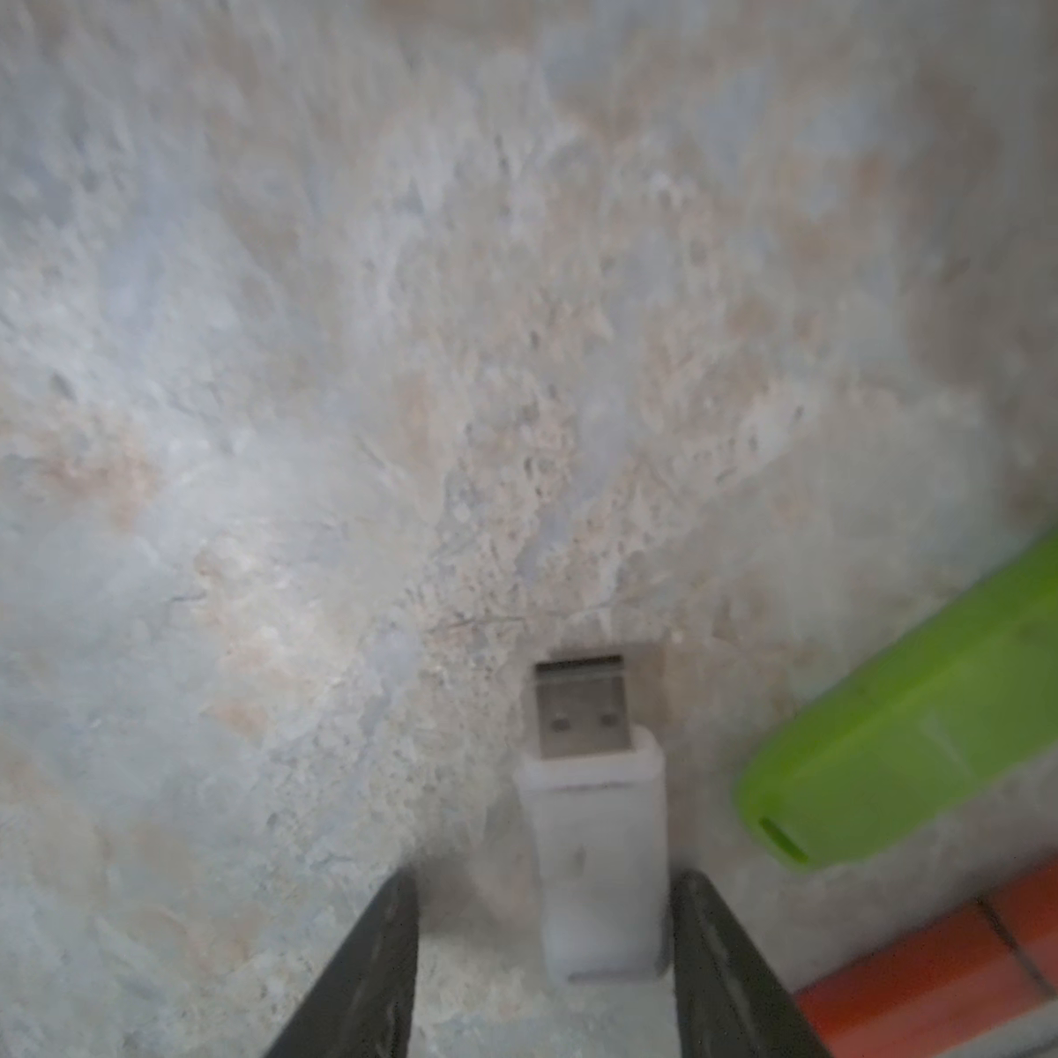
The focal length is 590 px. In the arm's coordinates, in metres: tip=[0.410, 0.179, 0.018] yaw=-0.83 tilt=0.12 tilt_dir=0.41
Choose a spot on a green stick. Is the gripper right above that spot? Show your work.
Green stick: at (985, 686)
Spot straight below the gripper: (547, 898)
Gap right in the image ≈ 0.052 m
Gap up in the image ≈ 0.043 m
Image right, in the arm's axes = (cos(yaw), sin(yaw)) = (cos(-0.83), sin(-0.83)) = (0.675, -0.738)
Image up, in the arm's axes = (-sin(yaw), cos(yaw)) = (0.738, 0.675)
Move = gap right · image right + gap up · image up = 0.052 · (0.675, -0.738) + 0.043 · (0.738, 0.675) = (0.067, -0.009) m
Goal = tip + move = (0.410, 0.179) + (0.067, -0.009) = (0.477, 0.170) m
Distance to move = √(0.067² + (-0.009)²) = 0.068 m
Lined up (within 0.02 m)? 0.068 ≥ 0.02, so no
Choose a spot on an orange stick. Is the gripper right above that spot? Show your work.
Orange stick: at (975, 952)
Spot straight below the gripper: (547, 898)
Gap right in the image ≈ 0.065 m
Gap up in the image ≈ -0.003 m
Image right, in the arm's axes = (cos(yaw), sin(yaw)) = (cos(-0.83), sin(-0.83)) = (0.675, -0.738)
Image up, in the arm's axes = (-sin(yaw), cos(yaw)) = (0.738, 0.675)
Move = gap right · image right + gap up · image up = 0.065 · (0.675, -0.738) + (-0.003) · (0.738, 0.675) = (0.042, -0.050) m
Goal = tip + move = (0.410, 0.179) + (0.042, -0.050) = (0.452, 0.129) m
Distance to move = √(0.042² + (-0.050)²) = 0.065 m
Lined up (within 0.02 m)? 0.065 ≥ 0.02, so no
